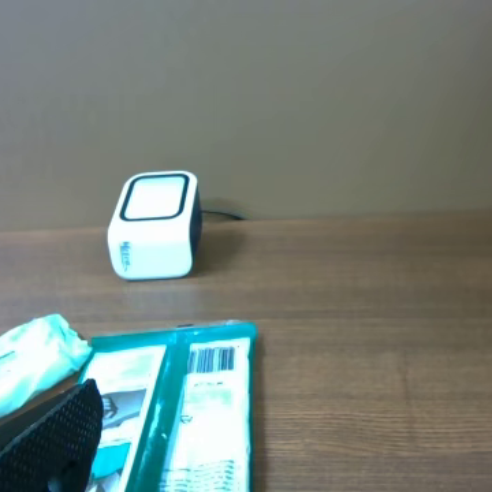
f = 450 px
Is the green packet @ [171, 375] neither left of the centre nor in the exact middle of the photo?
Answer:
no
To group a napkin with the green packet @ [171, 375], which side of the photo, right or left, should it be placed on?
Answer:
left
